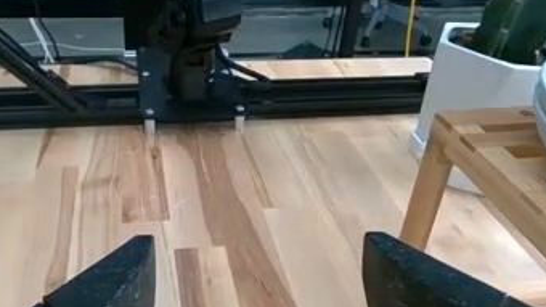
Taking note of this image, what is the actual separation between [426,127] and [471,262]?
16.6cm

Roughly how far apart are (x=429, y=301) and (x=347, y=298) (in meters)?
0.35

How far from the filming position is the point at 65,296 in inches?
2.84

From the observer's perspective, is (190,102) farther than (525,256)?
Yes

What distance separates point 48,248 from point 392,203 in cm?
32.8

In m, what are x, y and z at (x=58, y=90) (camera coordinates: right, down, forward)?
(-0.251, -0.073, 0.586)

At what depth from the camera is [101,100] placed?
0.62 m

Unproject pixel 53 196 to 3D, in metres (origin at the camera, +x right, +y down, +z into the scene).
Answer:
(-0.211, 0.042, 0.480)

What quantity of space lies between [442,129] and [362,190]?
226mm

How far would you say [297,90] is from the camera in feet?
2.30

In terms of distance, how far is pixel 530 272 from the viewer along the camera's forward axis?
46.6 centimetres

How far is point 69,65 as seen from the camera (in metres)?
0.73

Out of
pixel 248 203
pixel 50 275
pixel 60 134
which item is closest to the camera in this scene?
pixel 50 275

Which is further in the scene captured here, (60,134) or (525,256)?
(60,134)

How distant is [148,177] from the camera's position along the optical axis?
525 mm

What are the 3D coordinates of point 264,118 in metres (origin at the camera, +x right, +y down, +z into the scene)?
(-0.013, -0.044, 0.656)

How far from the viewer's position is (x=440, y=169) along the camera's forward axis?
336mm

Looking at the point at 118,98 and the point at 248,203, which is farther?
the point at 118,98

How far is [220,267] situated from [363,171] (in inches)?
8.57

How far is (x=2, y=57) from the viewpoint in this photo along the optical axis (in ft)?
1.80

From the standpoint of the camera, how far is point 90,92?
2.074 feet

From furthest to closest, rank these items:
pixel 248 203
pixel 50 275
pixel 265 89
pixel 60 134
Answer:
1. pixel 265 89
2. pixel 60 134
3. pixel 248 203
4. pixel 50 275

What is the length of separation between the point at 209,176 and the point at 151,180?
2.37 inches
